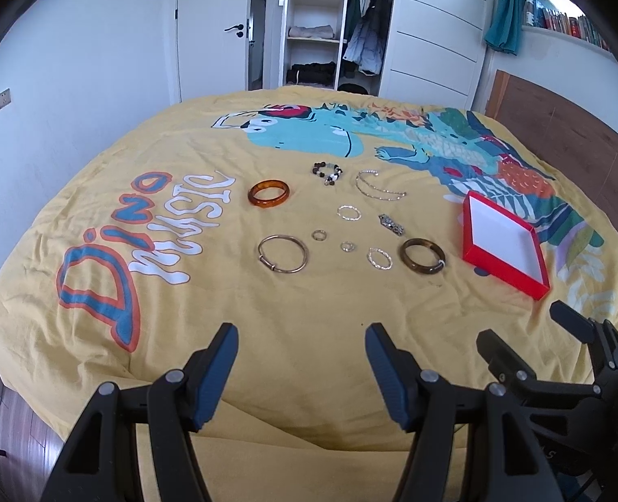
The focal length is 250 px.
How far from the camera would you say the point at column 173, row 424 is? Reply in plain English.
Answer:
The depth at the point at column 173, row 424 is 4.8 cm.
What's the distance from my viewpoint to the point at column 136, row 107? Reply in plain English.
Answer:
The point at column 136, row 107 is at a depth of 142.7 cm.
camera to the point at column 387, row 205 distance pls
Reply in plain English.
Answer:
The camera sees the point at column 387, row 205 at a depth of 45.1 cm.
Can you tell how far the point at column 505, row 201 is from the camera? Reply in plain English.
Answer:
The range from the camera to the point at column 505, row 201 is 53.5 cm.
